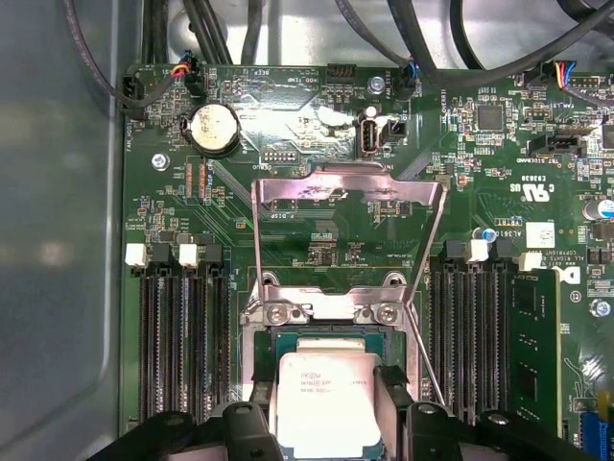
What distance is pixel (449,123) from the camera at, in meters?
0.172 meters

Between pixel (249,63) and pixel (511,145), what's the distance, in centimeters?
13.0 centimeters

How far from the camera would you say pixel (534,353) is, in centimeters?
14.7 centimeters

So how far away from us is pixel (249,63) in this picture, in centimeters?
18.4 centimeters

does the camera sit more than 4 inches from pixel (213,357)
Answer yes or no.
yes

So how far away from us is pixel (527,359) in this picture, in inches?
6.0 inches

